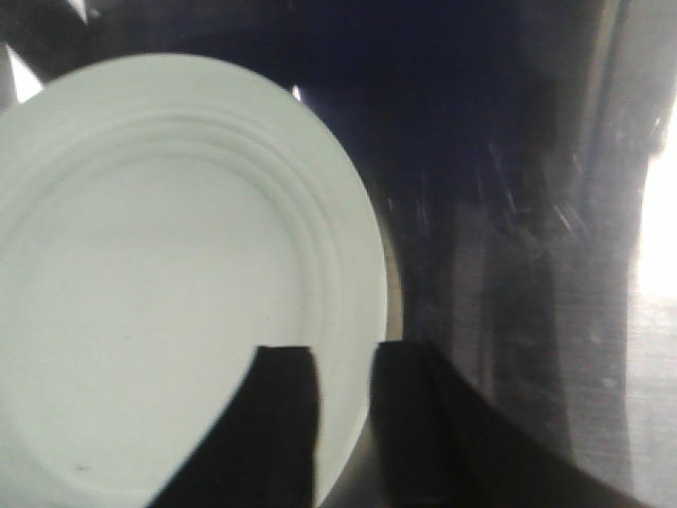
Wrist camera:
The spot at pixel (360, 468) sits 20.2cm from the camera.
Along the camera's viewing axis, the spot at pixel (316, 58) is 25.8cm out.
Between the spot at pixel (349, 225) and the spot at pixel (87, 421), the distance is 13.9cm.
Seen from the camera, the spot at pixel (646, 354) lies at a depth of 19.7cm.
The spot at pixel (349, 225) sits 21.8cm from the camera.
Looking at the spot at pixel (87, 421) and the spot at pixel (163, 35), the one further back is the spot at pixel (163, 35).
